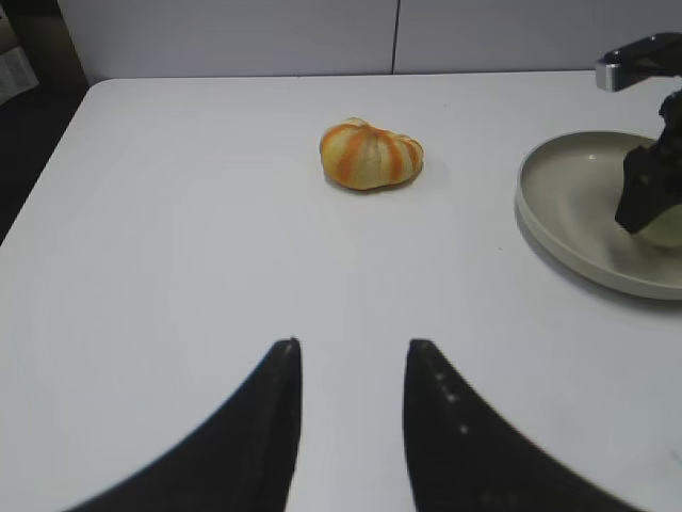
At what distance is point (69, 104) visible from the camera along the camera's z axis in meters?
0.71

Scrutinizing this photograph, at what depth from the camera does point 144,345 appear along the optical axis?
38.9 cm

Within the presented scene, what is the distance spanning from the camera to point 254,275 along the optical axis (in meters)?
0.43

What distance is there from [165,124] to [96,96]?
0.12 m

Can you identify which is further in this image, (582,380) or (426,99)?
(426,99)

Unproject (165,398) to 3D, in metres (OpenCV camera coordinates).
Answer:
(-0.120, 0.109, 0.360)

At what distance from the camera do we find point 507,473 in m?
0.07

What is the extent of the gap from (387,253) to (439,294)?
59mm

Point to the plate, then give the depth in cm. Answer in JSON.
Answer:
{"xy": [565, 212], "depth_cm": 46.1}

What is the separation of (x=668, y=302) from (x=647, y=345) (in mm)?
48

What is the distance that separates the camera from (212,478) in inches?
2.61

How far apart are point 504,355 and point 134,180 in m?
0.38

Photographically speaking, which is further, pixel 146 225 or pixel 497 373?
pixel 146 225

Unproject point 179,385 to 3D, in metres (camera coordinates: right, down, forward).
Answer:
(-0.112, 0.102, 0.365)

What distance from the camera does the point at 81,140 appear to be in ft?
1.89

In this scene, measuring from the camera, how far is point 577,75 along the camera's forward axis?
0.65 meters

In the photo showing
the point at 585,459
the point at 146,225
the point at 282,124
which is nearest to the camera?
the point at 585,459

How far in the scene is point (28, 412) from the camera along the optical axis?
1.186 feet
